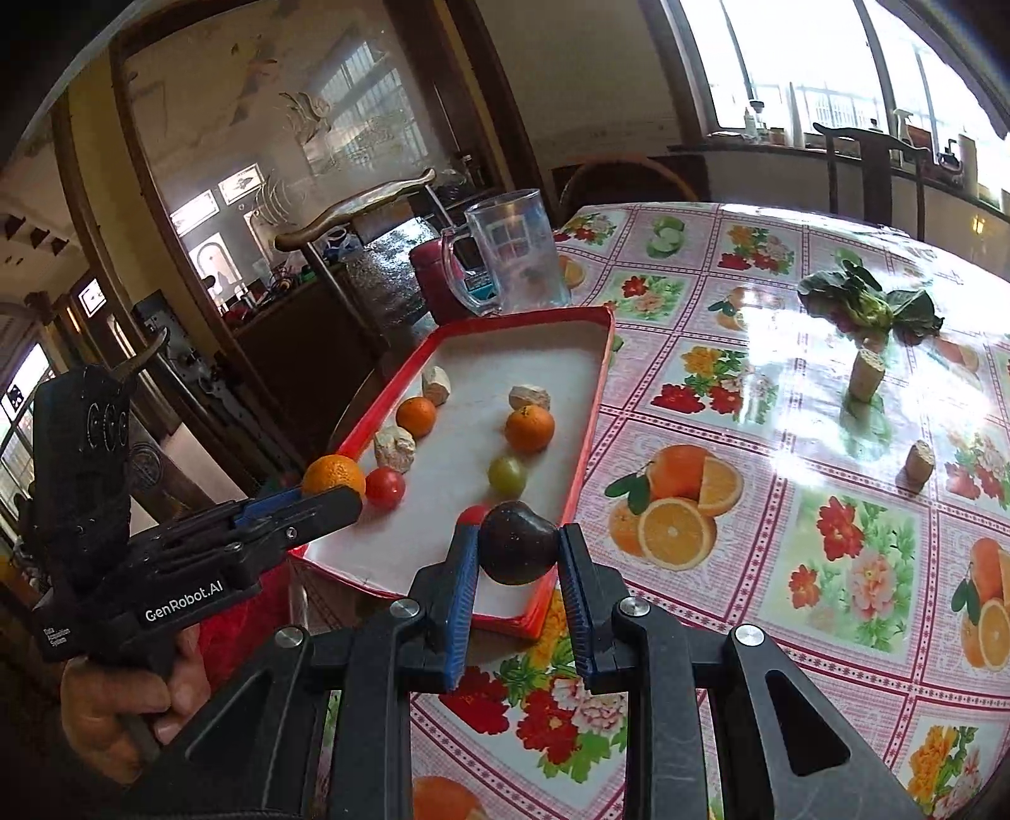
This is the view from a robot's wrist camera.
**The red-rimmed tray at (559, 351) is the target. Which way does the red tomato at (384, 485) have to move in the image to reach it, right or left?**
Right

**Can you tell me if the dark fruit at (517, 542) is too wide for a gripper that opens to 0.5 inches? (Y/N)**
Y

**Would a robot that picked up the red-rimmed tray at (559, 351) and carried it to the dark fruit at (517, 542) need to move it farther from the camera or closer to the camera?**
Closer

**Looking at the dark fruit at (517, 542), would the red tomato at (384, 485) have to come closer to the camera or go farther from it to end up there?**
Closer

